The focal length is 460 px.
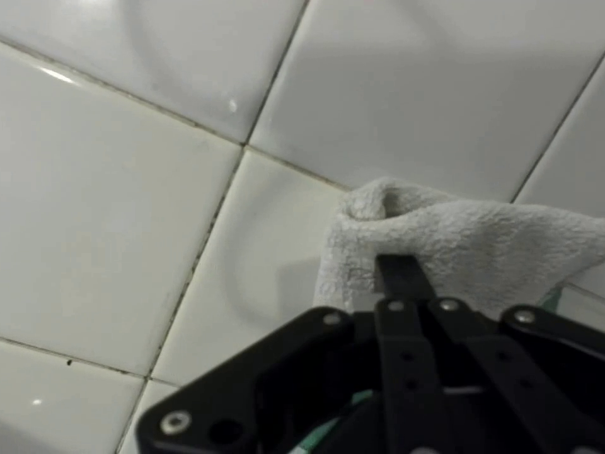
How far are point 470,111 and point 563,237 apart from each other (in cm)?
5.8

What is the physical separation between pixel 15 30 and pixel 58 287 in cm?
9.2

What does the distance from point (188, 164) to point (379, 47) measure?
0.081m

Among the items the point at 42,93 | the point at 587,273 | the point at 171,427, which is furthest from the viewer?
the point at 587,273

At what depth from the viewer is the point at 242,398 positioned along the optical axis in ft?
0.303

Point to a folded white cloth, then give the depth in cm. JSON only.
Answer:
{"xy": [478, 245], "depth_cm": 16.7}

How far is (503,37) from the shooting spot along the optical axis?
16.7 centimetres

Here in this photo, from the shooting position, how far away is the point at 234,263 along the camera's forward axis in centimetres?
18.8

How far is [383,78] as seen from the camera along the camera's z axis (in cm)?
16.8

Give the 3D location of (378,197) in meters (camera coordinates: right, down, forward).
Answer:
(0.029, -0.011, 0.172)

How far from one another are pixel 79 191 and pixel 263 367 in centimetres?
11.0

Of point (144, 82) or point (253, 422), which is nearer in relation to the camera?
point (253, 422)

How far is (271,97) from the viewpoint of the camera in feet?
0.545

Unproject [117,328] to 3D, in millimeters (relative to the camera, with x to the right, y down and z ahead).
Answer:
(-76, 42, 193)

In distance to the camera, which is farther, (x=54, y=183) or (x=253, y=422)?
(x=54, y=183)

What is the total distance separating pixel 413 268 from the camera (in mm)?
154

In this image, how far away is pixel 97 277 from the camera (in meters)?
0.184

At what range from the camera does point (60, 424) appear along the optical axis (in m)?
0.207
